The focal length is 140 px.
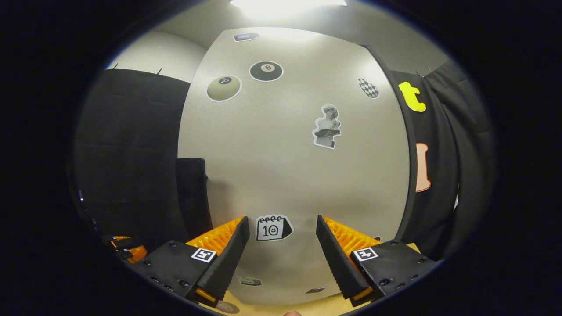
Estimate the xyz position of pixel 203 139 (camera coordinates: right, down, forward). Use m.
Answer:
(-0.090, -0.028, 0.140)

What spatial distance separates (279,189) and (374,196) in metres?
0.141

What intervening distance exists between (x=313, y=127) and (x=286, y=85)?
0.230 ft

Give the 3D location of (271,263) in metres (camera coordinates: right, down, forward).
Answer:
(-0.015, 0.160, 0.145)

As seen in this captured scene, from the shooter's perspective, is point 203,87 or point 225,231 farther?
point 203,87

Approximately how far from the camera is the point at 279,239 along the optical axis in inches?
5.87

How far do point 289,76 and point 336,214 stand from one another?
215 mm

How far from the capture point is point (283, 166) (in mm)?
149

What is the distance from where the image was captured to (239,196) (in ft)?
0.465

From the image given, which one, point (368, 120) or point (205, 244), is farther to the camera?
point (368, 120)

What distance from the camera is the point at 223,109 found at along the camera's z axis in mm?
144

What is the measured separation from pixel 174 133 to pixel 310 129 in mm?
166

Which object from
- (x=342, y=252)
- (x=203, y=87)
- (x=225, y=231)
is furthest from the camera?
(x=203, y=87)

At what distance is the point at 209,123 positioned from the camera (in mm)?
141

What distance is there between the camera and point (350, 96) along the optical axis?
0.568 feet

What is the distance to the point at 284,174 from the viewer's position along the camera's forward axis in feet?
0.488

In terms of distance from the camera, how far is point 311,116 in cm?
16.2

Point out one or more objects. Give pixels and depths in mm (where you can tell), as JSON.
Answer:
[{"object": "cabinet door", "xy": [289, 175], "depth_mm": 149}, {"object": "dark handle panel", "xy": [193, 197]}, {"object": "calendar sticker", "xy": [273, 227], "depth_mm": 144}]
